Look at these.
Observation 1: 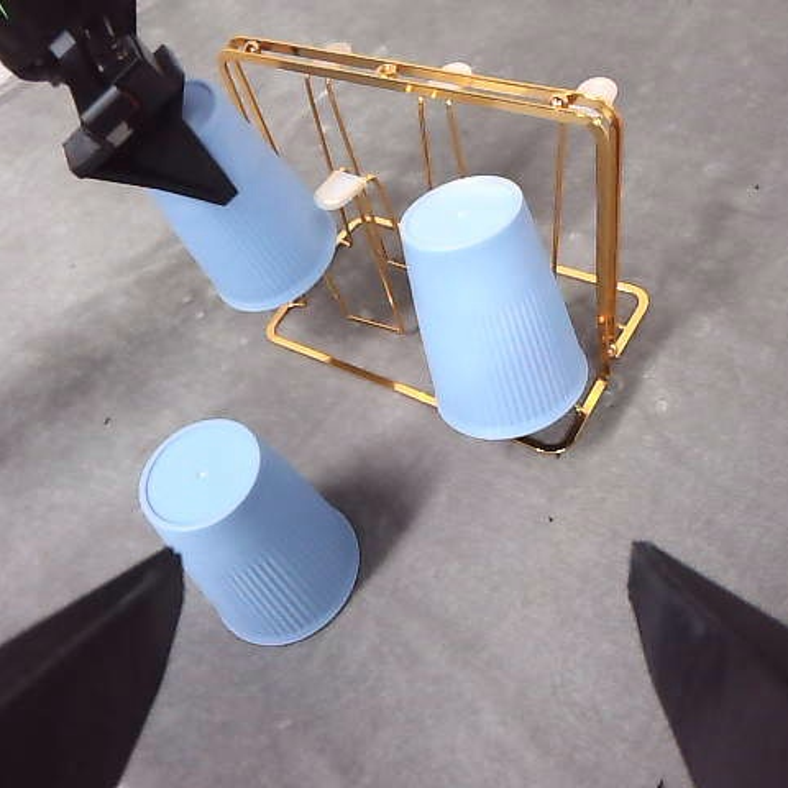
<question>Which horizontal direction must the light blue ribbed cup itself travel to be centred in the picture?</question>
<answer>right</answer>
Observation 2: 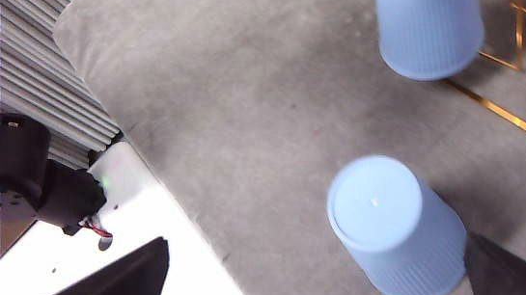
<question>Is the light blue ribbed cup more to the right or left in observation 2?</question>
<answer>right</answer>
